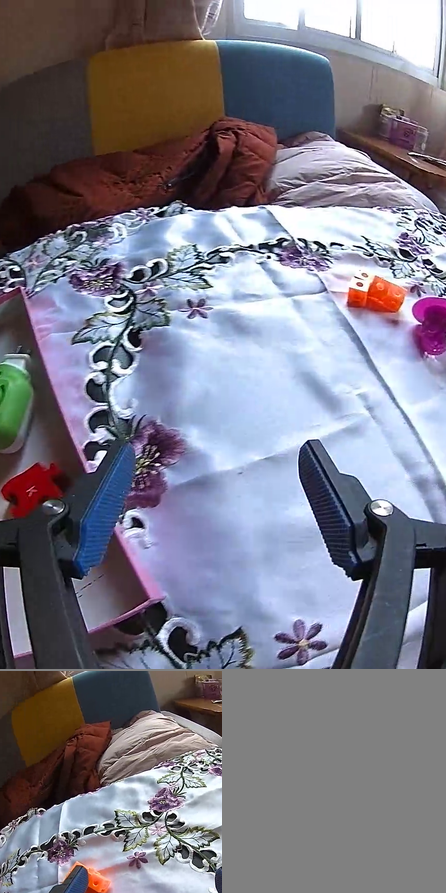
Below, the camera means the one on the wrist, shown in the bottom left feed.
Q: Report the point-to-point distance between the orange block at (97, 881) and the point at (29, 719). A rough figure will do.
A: Roughly 88 centimetres
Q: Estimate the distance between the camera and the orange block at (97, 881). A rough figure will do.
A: Roughly 20 centimetres
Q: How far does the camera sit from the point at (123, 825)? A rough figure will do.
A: Roughly 29 centimetres
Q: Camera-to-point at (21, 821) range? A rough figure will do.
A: Roughly 43 centimetres
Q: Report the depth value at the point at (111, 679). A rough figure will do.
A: Roughly 78 centimetres
